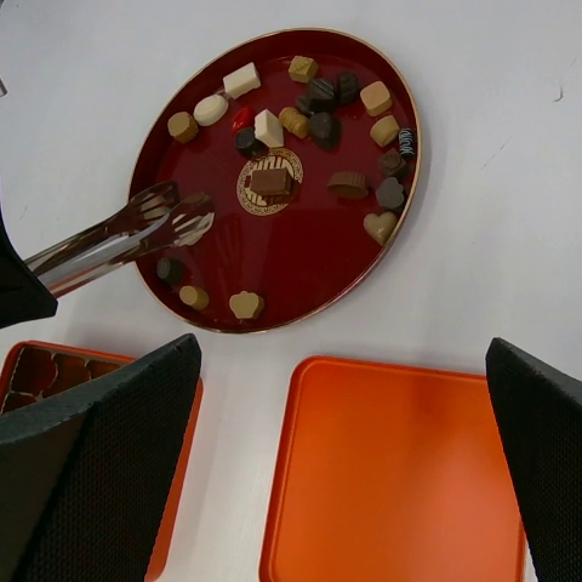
With the gripper at the image centre, which of its sides is less likely to bump the orange box at (30,378), right or left?
right

To move the orange lid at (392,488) farther from the middle of the picture, which way would it have to go, left or right?
right

To slide the orange lid to the horizontal centre of the photo, which way should it move, right or left?
left

If this photo were printed on thin paper and viewed from the back against a light, which side would the orange box at (30,378) be on, right or left?
right

